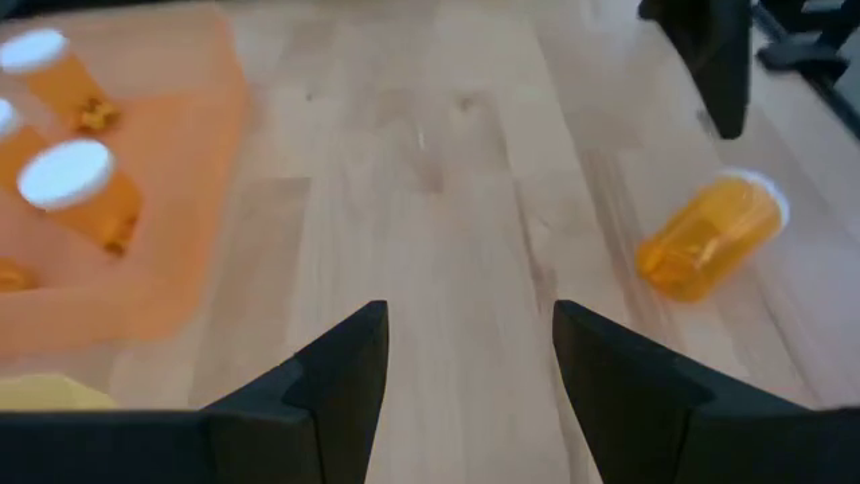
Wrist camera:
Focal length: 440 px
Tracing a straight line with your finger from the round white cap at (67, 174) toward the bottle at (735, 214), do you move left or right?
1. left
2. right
2.
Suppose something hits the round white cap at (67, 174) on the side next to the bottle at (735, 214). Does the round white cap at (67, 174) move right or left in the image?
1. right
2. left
2.
